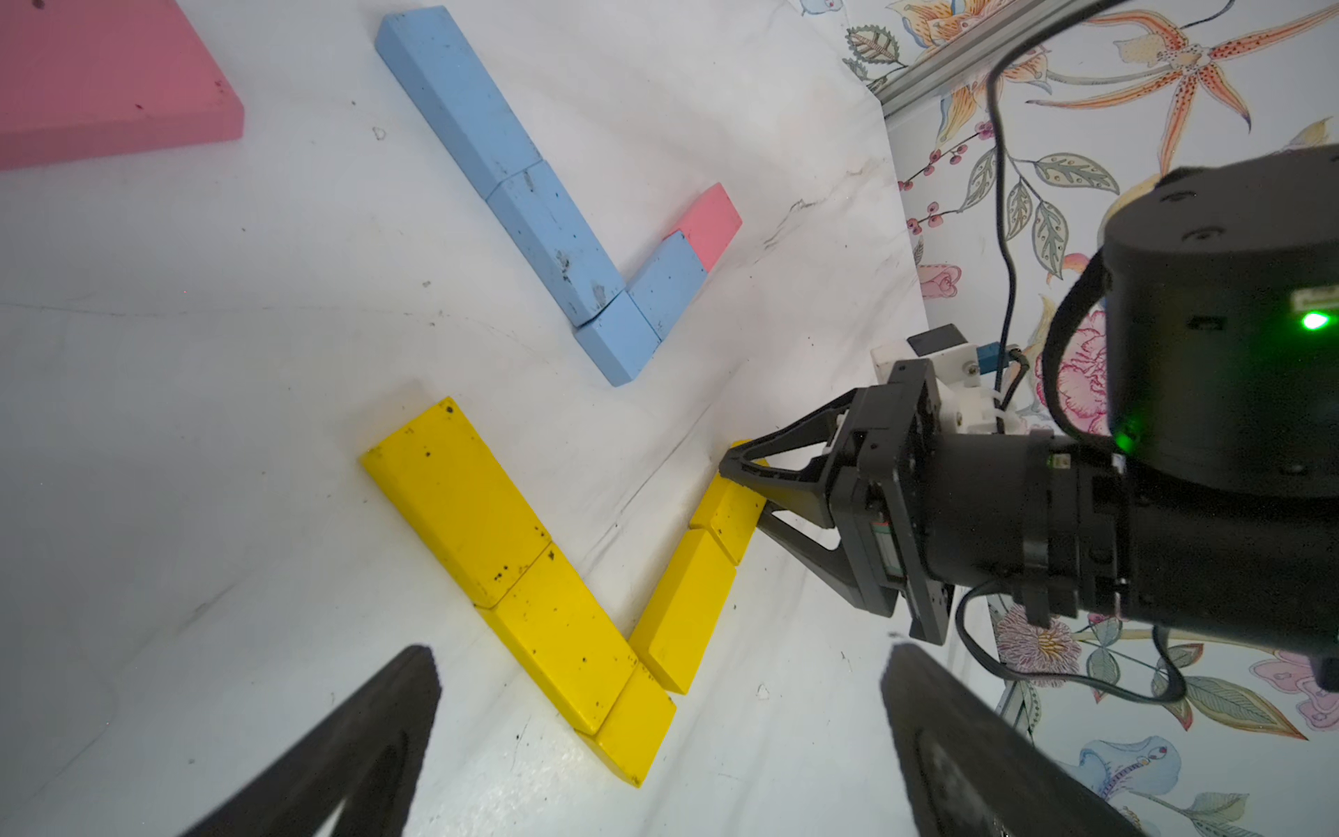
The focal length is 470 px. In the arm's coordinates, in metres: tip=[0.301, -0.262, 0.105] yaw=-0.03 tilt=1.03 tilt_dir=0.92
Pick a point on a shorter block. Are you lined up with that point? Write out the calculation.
Shorter block: pixel (555, 629)
Spot straight below the gripper: (476, 631)
Offset right in the image ≈ 0.022 m
Offset up in the image ≈ 0.001 m
Image right, in the arm's axes = (cos(yaw), sin(yaw)) = (cos(-0.03), sin(-0.03)) = (1.000, -0.030)
Image up, in the arm's axes = (-sin(yaw), cos(yaw)) = (0.030, 1.000)
Move = offset right * image right + offset up * image up = 0.022 * (1.000, -0.030) + 0.001 * (0.030, 1.000) = (0.022, 0.000) m
New position = tip + move = (0.301, -0.262) + (0.022, 0.000) = (0.323, -0.262) m
Length of the move = sqrt(0.022^2 + 0.000^2) = 0.022 m
Lined up (within 0.02 m)? 0.022 >= 0.02, so no
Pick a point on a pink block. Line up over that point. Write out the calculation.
Pink block: pixel (708, 224)
Spot straight below the gripper: (476, 631)
Offset right in the image ≈ 0.106 m
Offset up in the image ≈ 0.197 m
Image right, in the arm's axes = (cos(yaw), sin(yaw)) = (cos(-0.03), sin(-0.03)) = (1.000, -0.030)
Image up, in the arm's axes = (-sin(yaw), cos(yaw)) = (0.030, 1.000)
Move = offset right * image right + offset up * image up = 0.106 * (1.000, -0.030) + 0.197 * (0.030, 1.000) = (0.112, 0.194) m
New position = tip + move = (0.301, -0.262) + (0.112, 0.194) = (0.413, -0.068) m
Length of the move = sqrt(0.112^2 + 0.194^2) = 0.224 m
Lined up before moving (within 0.02 m)? 0.224 >= 0.02, so no
